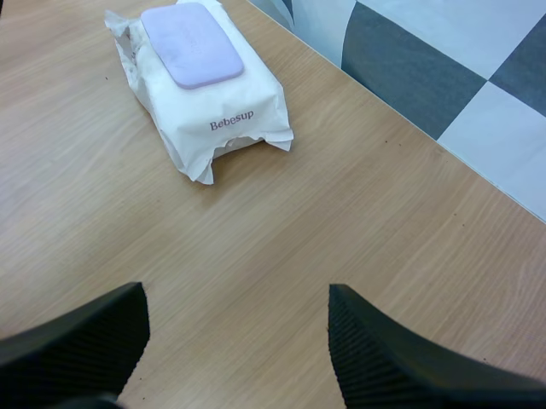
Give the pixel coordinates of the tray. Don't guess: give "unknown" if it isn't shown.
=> unknown
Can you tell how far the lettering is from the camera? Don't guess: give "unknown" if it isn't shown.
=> 0.290 metres.
